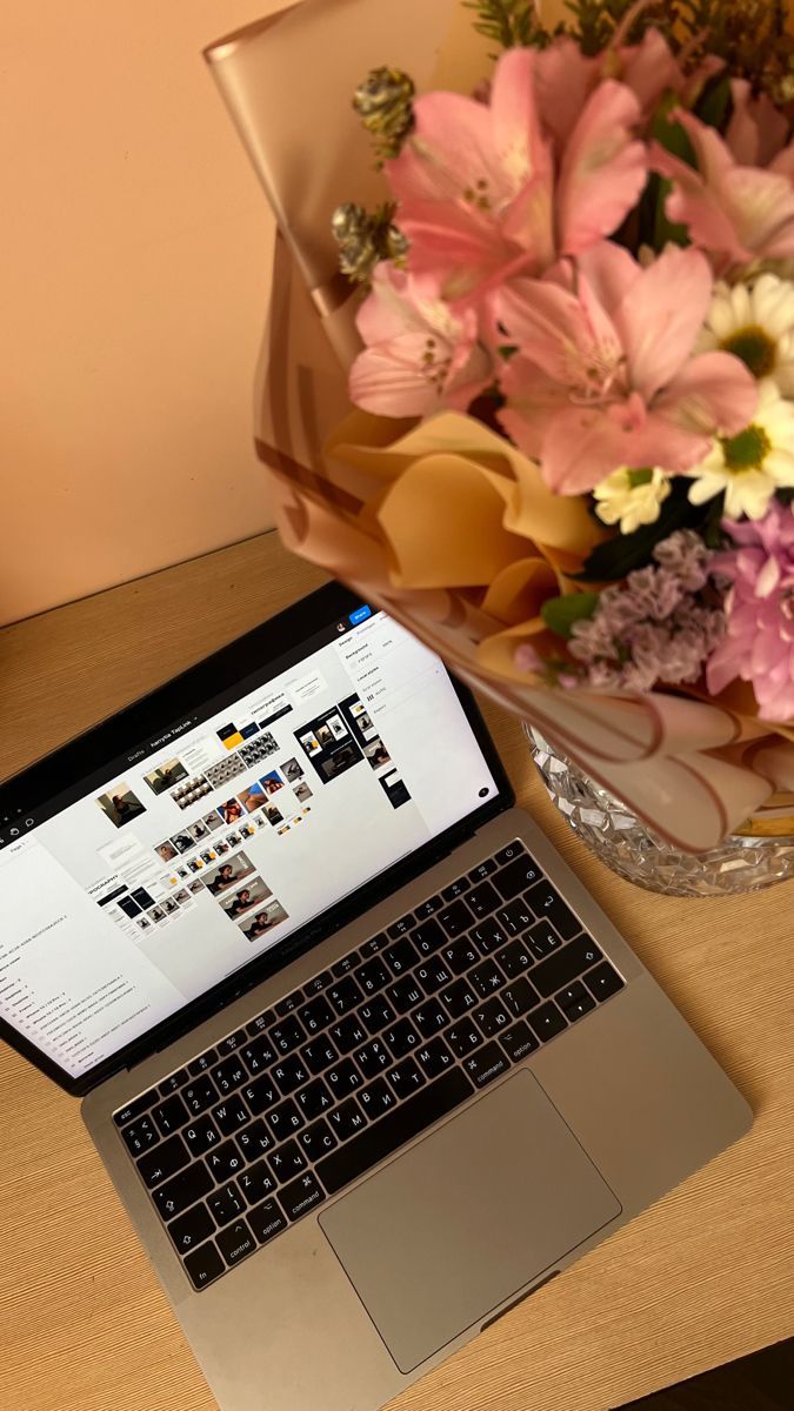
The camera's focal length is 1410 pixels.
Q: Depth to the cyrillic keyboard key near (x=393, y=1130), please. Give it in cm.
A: ~72.4 centimetres
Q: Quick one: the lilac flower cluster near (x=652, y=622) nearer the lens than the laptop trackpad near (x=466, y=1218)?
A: yes
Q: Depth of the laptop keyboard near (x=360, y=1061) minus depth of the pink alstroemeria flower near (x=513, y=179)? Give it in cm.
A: ~29.6 centimetres
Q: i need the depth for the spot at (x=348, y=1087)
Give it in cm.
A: ~73.3 centimetres
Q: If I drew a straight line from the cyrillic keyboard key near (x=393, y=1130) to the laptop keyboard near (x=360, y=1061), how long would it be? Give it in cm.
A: ~3.9 centimetres
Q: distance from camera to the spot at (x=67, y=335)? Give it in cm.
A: ~71.6 centimetres
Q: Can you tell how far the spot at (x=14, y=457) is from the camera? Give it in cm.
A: ~77.3 centimetres
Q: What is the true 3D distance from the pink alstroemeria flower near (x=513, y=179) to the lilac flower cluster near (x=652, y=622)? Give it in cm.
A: ~14.5 centimetres
